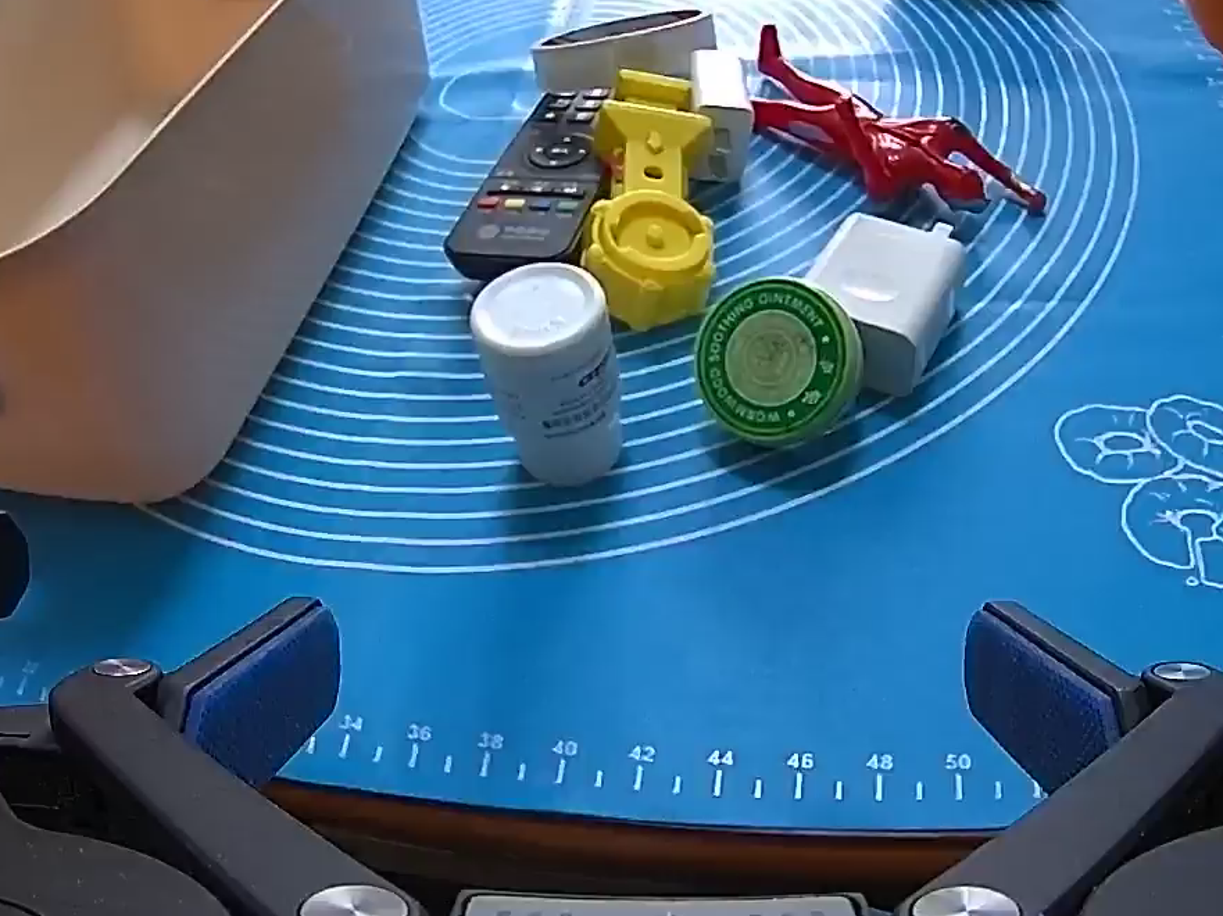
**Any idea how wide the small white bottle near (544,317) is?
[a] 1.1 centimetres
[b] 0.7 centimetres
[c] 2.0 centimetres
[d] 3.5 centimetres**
d

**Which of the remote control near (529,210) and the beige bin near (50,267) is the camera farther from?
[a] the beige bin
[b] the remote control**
b

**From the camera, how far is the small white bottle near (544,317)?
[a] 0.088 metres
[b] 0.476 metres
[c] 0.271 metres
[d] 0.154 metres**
c

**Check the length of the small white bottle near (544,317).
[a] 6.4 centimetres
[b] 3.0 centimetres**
a

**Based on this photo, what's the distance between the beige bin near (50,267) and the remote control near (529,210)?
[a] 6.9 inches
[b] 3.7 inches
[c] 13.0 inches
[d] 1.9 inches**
a

